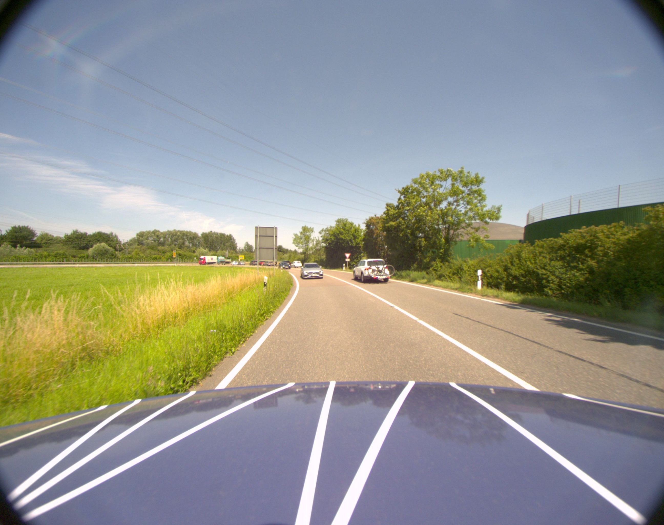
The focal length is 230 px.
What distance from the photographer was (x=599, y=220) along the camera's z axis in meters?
16.0

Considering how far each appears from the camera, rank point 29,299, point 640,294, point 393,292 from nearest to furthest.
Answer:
point 640,294 < point 393,292 < point 29,299

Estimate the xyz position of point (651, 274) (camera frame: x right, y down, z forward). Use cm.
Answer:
(847, 24, 621)

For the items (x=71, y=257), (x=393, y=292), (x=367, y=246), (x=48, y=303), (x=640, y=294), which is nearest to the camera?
(x=640, y=294)

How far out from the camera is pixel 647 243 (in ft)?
21.1

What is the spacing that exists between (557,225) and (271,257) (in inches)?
918

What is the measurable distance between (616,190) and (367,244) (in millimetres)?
20618

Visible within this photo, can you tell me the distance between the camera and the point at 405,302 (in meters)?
9.03

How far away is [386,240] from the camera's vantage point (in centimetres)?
2384

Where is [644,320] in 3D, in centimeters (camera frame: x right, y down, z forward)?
(767, 136, 574)

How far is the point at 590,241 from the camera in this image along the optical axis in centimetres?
789

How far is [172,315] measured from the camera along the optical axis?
5685mm

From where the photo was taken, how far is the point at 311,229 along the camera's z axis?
61025mm

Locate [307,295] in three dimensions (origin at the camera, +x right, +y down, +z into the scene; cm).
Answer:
(-130, 152, 1177)

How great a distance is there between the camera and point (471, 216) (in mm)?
14368

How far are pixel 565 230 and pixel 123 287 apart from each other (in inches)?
1494

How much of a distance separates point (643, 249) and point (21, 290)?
119ft

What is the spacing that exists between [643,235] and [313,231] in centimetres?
5646

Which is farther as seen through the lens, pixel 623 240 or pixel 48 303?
pixel 48 303

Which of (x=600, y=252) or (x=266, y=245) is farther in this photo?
(x=266, y=245)

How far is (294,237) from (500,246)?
44206 mm

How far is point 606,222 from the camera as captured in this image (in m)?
15.7

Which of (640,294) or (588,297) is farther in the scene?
(588,297)
